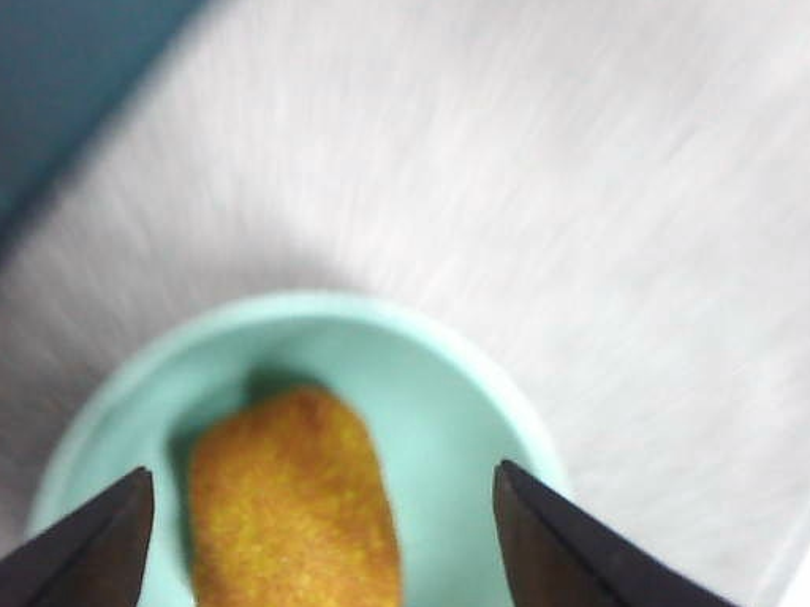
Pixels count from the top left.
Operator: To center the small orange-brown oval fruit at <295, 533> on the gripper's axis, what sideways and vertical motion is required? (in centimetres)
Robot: Left 0.8 centimetres, then down 3.5 centimetres.
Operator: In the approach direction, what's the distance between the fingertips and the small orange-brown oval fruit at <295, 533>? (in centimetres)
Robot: About 3.2 centimetres.
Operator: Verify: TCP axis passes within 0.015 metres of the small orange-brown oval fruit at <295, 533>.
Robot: No.
